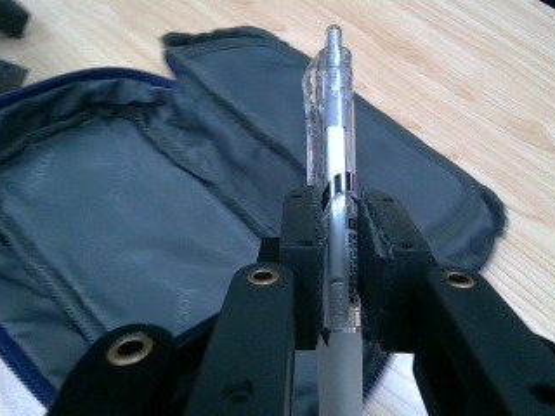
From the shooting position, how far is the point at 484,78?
0.28 m

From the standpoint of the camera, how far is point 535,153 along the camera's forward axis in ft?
0.81

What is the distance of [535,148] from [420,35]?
13.2cm

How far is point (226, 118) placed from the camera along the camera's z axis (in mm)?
207

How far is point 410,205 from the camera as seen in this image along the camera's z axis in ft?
0.60

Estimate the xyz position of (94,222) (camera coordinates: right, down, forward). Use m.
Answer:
(-0.096, 0.008, 0.206)

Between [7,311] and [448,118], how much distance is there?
0.27m

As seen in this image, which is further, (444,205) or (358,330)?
(444,205)

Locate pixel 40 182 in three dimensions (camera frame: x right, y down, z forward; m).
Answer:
(-0.128, -0.014, 0.215)

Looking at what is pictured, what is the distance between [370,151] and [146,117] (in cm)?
13.8

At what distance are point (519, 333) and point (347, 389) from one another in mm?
48

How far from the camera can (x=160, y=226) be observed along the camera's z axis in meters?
0.20

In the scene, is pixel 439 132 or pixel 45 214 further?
pixel 439 132

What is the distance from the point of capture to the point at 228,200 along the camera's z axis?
0.21 m

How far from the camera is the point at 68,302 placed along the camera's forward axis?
18.2cm

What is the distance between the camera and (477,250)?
174 mm

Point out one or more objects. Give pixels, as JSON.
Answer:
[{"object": "clear pen", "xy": [332, 130]}]
